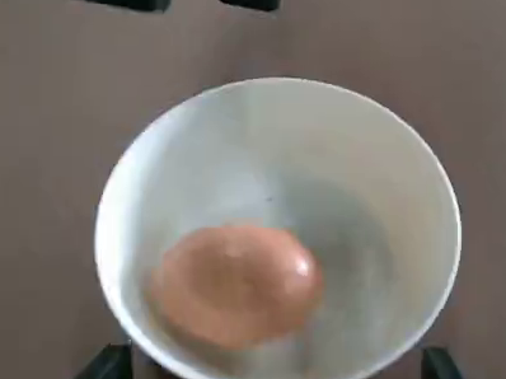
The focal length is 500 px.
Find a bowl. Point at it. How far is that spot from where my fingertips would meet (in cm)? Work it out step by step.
Where the fingertips would meet: pixel (279, 354), depth ≈ 15.6 cm
Bowl: pixel (279, 135), depth ≈ 18.7 cm
Forward = object depth - fingertip depth = 18.7 - 15.6 = 3.1 cm
Right of the fingertips ≈ -0.2 cm
Down from the fingertips ≈ -7.3 cm
Total distance = √(forward² + right² + down²) = √(3.1² + (-0.2)² + (-7.3)²) = 7.9 cm
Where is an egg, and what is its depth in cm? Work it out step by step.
Location: (235, 281)
Opposite edges: (148, 287), (323, 287)
Apparent size = 323 - 148 = 175 px
Actual size ≈ 6.0 cm
Depth = focal length × actual size / apparent size = 500 × 6.0 / 175 = 17.1 cm
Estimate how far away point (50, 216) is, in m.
0.206
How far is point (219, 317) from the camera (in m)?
0.163
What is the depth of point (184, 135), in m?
0.172
